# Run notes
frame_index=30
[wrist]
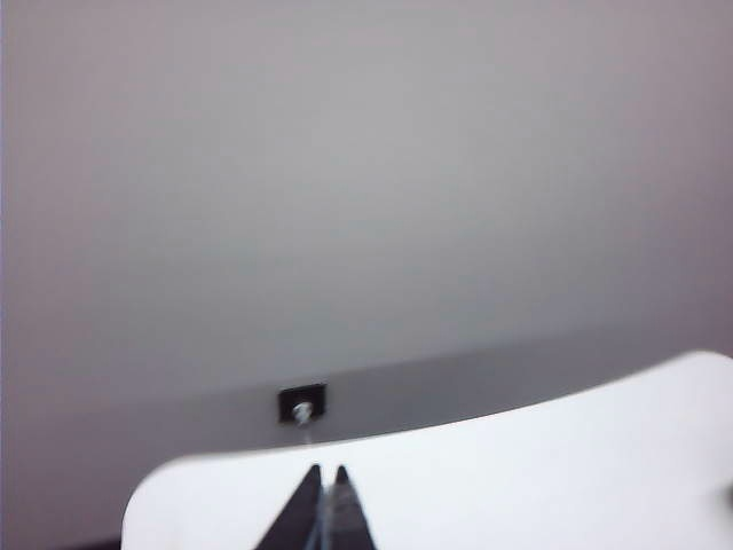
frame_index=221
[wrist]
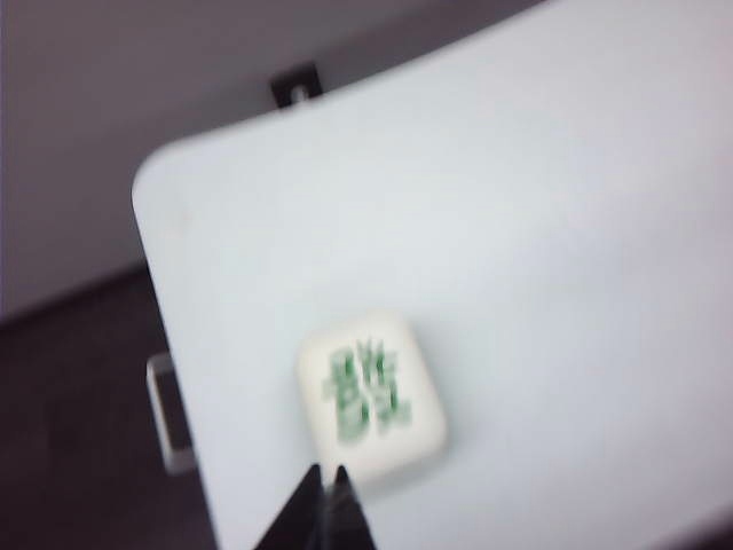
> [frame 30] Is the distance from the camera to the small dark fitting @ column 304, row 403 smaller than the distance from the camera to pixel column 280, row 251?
No
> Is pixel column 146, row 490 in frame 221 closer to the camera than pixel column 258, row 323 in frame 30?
No
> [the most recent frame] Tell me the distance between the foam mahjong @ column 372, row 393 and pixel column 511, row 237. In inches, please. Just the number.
7.4
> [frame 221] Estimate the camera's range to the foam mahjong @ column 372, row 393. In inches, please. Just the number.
13.0
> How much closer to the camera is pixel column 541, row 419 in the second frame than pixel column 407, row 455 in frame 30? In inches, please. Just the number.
5.9
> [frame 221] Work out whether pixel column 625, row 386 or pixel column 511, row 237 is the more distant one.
pixel column 511, row 237
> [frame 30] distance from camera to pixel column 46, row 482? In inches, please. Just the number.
36.4
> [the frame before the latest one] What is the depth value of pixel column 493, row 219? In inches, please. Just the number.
33.1
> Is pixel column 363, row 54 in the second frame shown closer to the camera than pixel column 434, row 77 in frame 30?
No
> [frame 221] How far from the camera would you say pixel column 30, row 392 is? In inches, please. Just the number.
46.3
